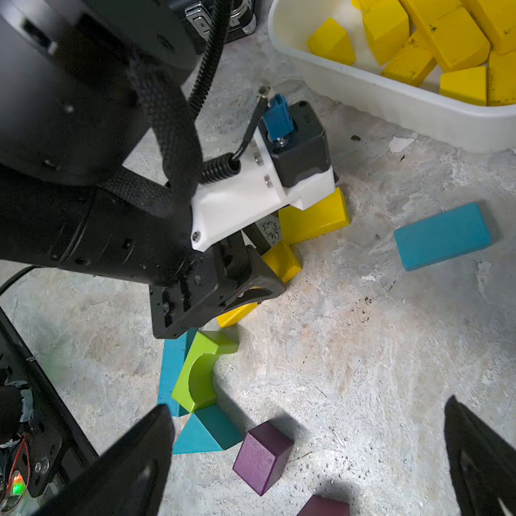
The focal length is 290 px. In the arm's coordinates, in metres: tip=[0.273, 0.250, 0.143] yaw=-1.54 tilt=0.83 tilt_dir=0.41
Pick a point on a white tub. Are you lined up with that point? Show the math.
White tub: at (440, 115)
Spot straight below the gripper: (373, 379)
Error right in the image ≈ 0.063 m
Error up in the image ≈ 0.157 m
Image right, in the arm's axes = (cos(yaw), sin(yaw)) = (cos(-1.54), sin(-1.54)) = (0.031, -1.000)
Image up, in the arm's axes = (-sin(yaw), cos(yaw)) = (1.000, 0.031)
Move = error right × image right + error up × image up = 0.063 × (0.031, -1.000) + 0.157 × (1.000, 0.031) = (0.159, -0.058) m
Goal = tip + move = (0.273, 0.250) + (0.159, -0.058) = (0.432, 0.192) m
Length of the move = √(0.159² + (-0.058)²) = 0.169 m
Lined up (within 0.02 m)? 0.169 ≥ 0.02, so no
